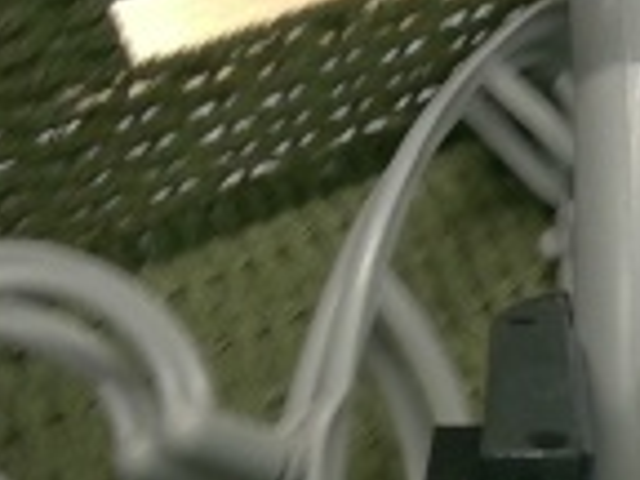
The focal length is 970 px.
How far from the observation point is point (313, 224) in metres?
0.347

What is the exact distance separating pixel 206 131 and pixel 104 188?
0.037m

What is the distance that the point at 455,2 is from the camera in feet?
1.111

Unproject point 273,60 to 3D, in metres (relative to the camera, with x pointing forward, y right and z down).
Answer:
(0.327, -0.013, -0.057)

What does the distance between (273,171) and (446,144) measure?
0.065m

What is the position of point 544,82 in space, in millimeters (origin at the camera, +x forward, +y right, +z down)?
(338, 79, -56)

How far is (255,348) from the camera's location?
31.9 centimetres

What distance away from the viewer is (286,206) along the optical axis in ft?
1.166

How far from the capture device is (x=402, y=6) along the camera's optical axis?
332 mm

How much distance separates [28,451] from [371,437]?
10.0 centimetres

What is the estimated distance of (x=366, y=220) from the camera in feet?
0.845

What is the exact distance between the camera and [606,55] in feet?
0.377

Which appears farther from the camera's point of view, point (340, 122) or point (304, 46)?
point (340, 122)

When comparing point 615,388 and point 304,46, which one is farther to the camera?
point 304,46

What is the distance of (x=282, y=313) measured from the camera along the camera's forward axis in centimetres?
32.7

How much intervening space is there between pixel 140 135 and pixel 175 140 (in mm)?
12

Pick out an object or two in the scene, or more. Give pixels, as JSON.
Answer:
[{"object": "grey plastic hanger", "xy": [628, 193]}]
